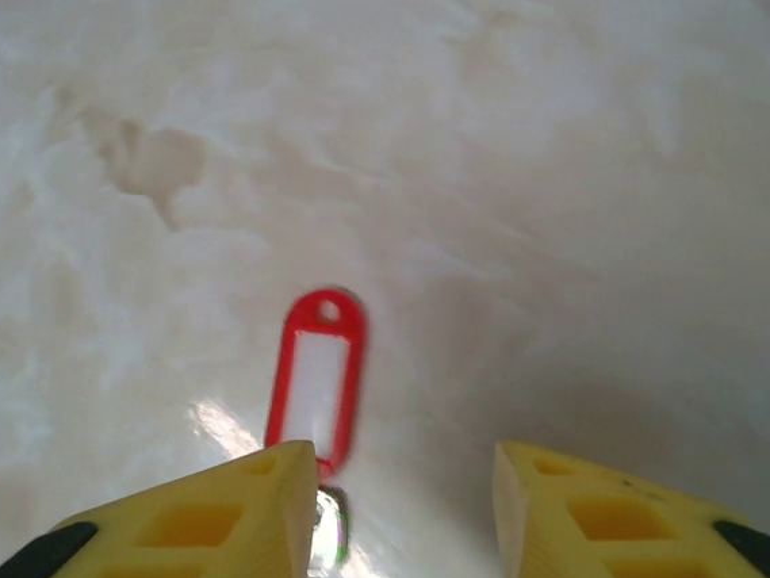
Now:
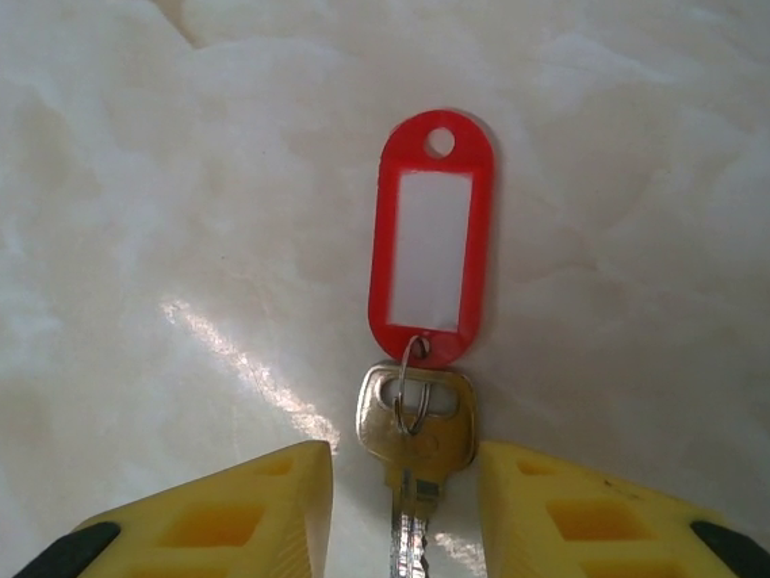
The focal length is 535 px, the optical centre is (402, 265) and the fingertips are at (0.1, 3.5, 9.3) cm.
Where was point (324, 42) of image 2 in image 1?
[258, 234]
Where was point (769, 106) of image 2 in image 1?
[554, 300]
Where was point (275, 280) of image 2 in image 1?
[207, 408]
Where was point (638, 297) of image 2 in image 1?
[462, 439]
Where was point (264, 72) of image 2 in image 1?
[217, 252]
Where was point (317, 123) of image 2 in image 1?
[248, 292]
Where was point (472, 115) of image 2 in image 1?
[352, 293]
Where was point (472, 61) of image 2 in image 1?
[355, 254]
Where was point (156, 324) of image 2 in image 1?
[120, 437]
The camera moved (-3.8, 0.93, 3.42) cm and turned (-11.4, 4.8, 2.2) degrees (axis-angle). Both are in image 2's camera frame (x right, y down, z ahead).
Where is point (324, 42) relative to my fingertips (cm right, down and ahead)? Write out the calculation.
Match in image 1: (258, 234)
Lens distortion: small
Without the rotation = (258, 234) rotated by (11.4, -4.8, -2.2) degrees = (200, 129)
Shift in x = 200 - 324 = -124 px
Pixels from centre = 200 - 402 = -202 px
Depth = (focal length · move right - pixels from centre · move ahead) / shift = (535 · (-3.8) - (-202) · 3.42) / (-124) = (-2033 - (-690.84)) / (-124) = -1342.16 / (-124) = 10.8 cm
Right of the camera = (x - centre x) · depth / focal length = (324 - 402) · 10.8 / 535 = -1.6 cm
Down from the camera = (y - centre y) · depth / focal length = (42 - 265) · 10.8 / 535 = -4.5 cm
From the fingertips = (right, down, depth) - fingertips = (-1.6, -4.5, 10.8) - (0.1, 3.5, 9.3) = (-1.7, -8.0, 1.5) cm
If I closed now, would that point be between the fingertips? no
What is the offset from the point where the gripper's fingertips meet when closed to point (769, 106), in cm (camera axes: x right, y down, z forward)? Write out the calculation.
Match in image 1: (554, 300)
Lens distortion: small
Without the rotation = (554, 300) rotated by (11.4, -4.8, -2.2) degrees = (507, 188)
Shift in x = 507 - 769 = -262 px
Pixels from centre = 507 - 402 = 105 px
Depth = (focal length · move right - pixels from centre · move ahead) / shift = (535 · (-3.8) - 105 · 3.42) / (-262) = (-2033 - 359.1) / (-262) = -2392.1 / (-262) = 9.1 cm
Right of the camera ≈ 6.4 cm
Down from the camera ≈ -2.8 cm
From the fingertips = (right, down, depth) - fingertips = (6.4, -2.8, 9.1) - (0.1, 3.5, 9.3) = (6.3, -6.3, -0.2) cm
If I closed now, would that point be between the fingertips? no
